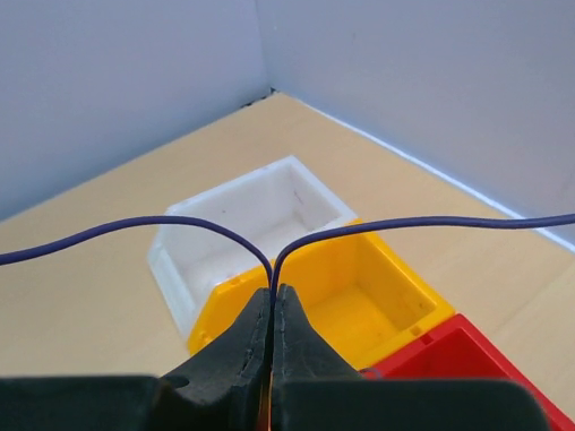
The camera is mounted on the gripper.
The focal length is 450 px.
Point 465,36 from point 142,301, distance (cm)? 41.3
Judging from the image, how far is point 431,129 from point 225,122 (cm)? 32.3
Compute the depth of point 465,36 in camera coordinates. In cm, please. 43.2
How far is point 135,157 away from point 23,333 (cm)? 34.1
